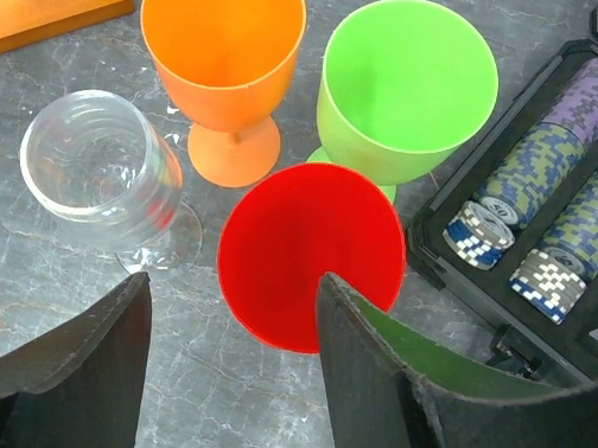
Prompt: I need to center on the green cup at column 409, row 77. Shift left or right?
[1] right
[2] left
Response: 1

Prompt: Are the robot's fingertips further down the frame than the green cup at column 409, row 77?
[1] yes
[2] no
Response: 1

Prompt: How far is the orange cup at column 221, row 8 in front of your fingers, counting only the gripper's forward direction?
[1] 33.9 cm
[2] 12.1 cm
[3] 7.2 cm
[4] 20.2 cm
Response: 4

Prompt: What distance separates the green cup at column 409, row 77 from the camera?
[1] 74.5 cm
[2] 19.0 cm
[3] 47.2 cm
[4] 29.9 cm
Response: 4

